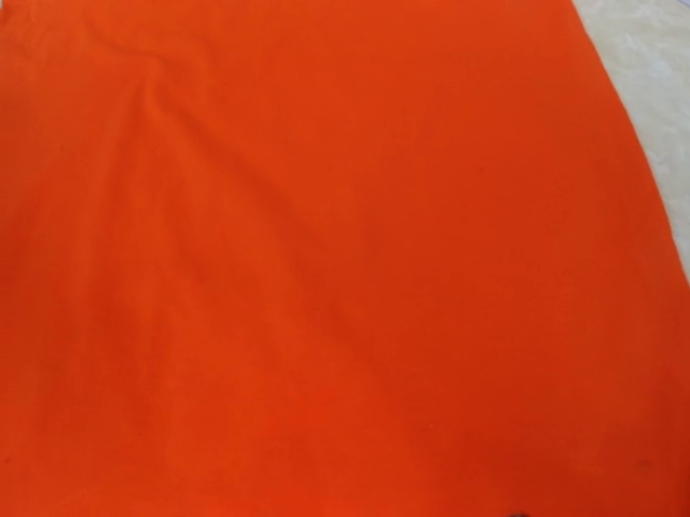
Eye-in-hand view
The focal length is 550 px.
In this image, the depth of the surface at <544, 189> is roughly 25.5 centimeters.
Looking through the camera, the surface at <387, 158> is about 27.2 centimeters away.
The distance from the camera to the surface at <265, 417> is 21.2 centimeters.
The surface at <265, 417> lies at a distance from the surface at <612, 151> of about 21.3 centimeters.
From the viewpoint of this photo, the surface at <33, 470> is 20.7 centimeters away.
